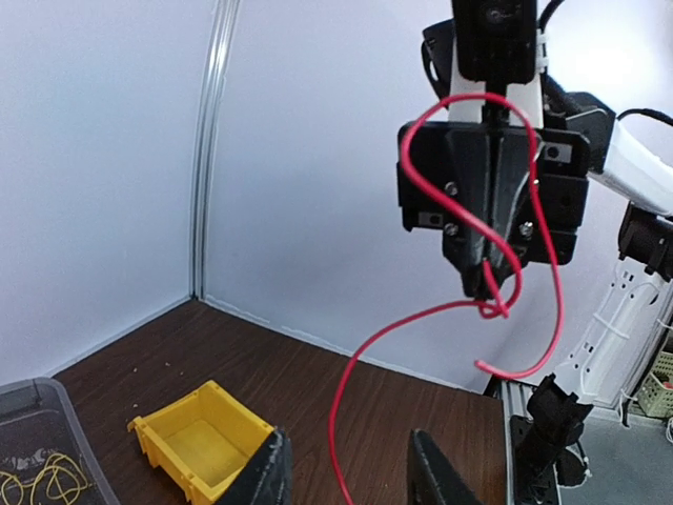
Need depth of the spot at column 591, row 196 from the camera. (in cm)

51.7

Camera-to-spot at column 538, row 349 range? (in cm)

61.7

What depth does the camera see the spot at column 317, row 371 at? (in cm)

61.2

How distant is the spot at column 592, row 363 from the spot at column 317, row 371? (in cm)

44.6

What's the 3D distance the spot at column 538, row 349 to the spot at column 128, row 445? (in cm)

71.9

Camera distance of the spot at column 592, row 363? (in cm)

36.1

